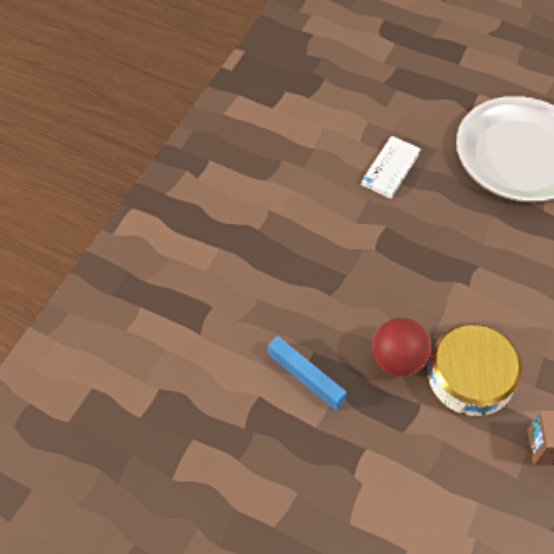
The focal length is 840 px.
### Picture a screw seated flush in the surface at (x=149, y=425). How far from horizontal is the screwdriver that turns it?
90°

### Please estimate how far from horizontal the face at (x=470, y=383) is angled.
0°

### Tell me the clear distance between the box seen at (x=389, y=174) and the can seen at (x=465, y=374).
18.1 cm

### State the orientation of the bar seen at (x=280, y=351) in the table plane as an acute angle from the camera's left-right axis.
42°

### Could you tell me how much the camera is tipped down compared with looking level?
60°

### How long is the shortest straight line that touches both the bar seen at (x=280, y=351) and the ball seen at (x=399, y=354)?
4.2 cm

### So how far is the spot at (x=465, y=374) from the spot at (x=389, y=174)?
26.1 cm

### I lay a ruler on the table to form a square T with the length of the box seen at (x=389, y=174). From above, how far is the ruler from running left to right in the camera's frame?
32°

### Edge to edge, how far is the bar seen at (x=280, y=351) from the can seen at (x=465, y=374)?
8.4 cm

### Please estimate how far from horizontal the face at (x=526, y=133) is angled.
0°

